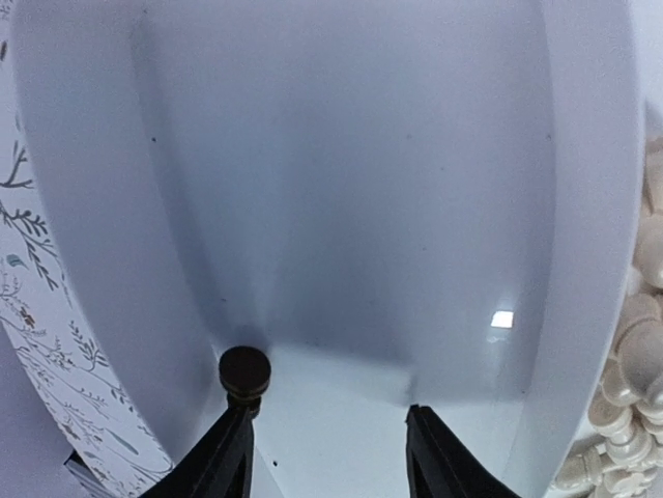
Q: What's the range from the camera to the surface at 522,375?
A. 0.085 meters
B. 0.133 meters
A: A. 0.085 meters
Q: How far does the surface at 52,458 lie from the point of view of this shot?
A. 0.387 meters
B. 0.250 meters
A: B. 0.250 meters
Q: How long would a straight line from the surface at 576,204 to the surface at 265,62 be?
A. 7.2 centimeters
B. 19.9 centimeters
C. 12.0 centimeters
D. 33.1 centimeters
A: A. 7.2 centimeters
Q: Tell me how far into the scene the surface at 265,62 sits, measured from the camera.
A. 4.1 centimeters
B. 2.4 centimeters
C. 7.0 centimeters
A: C. 7.0 centimeters
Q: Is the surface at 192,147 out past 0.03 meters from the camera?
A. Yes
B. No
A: A. Yes
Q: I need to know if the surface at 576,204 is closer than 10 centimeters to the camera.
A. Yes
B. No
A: A. Yes
